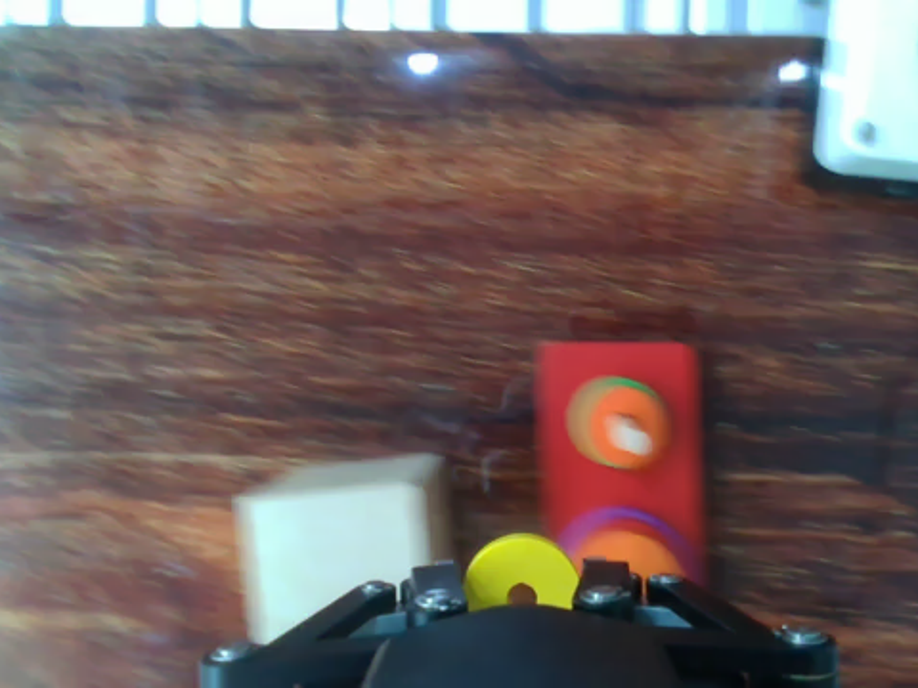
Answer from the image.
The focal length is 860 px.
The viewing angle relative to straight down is 7°.
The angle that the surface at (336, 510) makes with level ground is 1°.
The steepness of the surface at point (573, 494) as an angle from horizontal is 5°.
